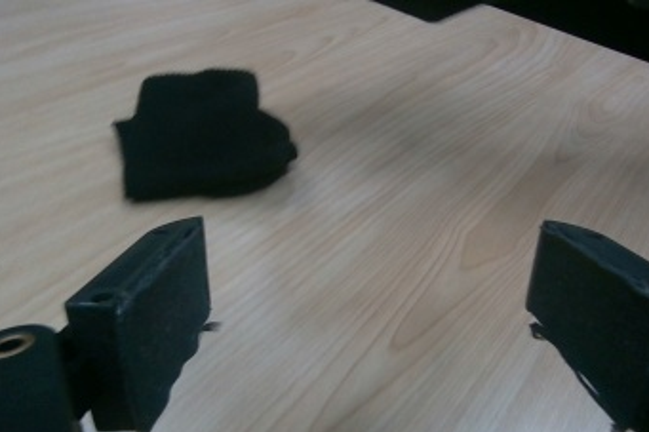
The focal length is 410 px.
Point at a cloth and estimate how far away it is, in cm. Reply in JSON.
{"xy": [198, 134], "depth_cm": 22.1}
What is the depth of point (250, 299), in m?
0.179
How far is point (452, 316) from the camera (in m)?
0.182
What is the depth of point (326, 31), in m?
0.383
